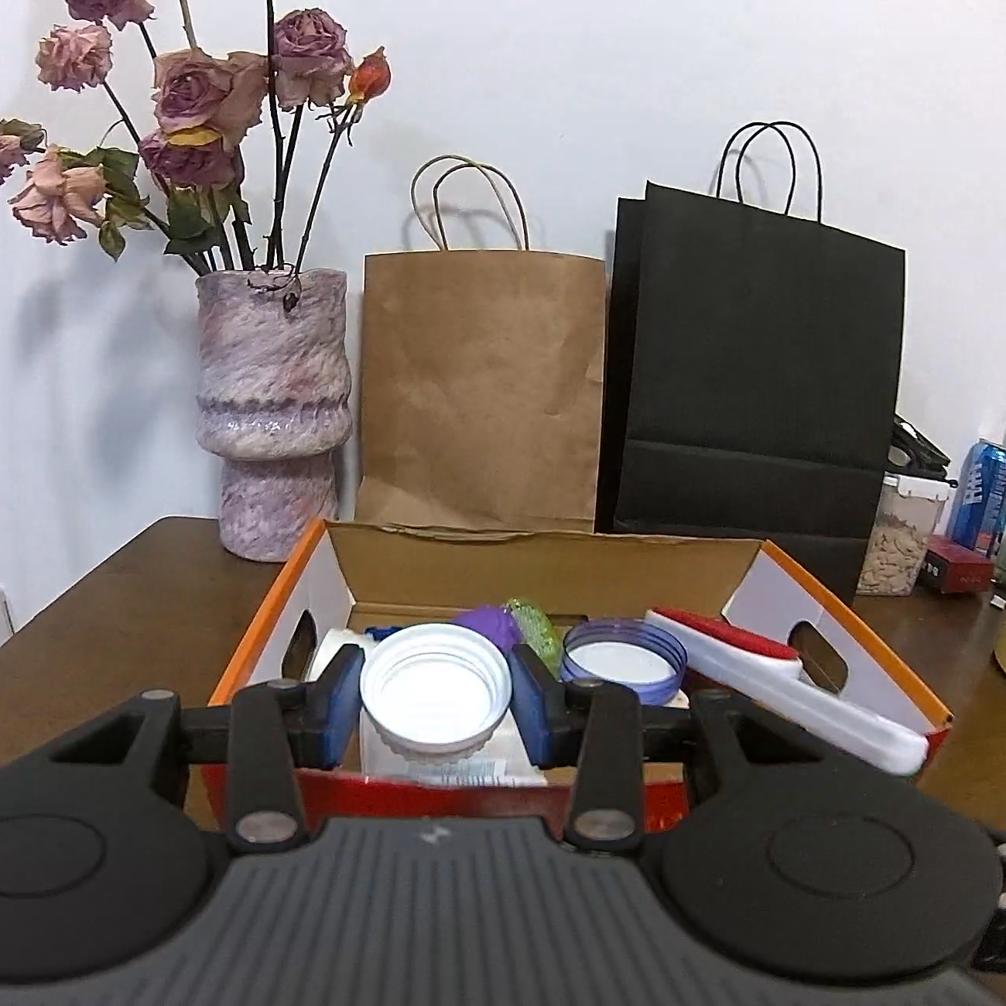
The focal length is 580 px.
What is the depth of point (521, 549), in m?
0.386
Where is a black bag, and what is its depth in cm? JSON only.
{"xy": [752, 354], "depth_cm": 38.2}
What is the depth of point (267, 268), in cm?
38.2
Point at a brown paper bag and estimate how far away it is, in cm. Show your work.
Location: (481, 347)
Opposite edges: (362, 338), (603, 347)
Span in the image = √((603 - 362)² + (347 - 338)²) = 241 px
True span ≈ 20.2 cm
Distance = focal length × true span / span in the image = 580 × 20.2 / 241 = 48.6 cm
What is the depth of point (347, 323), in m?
0.496
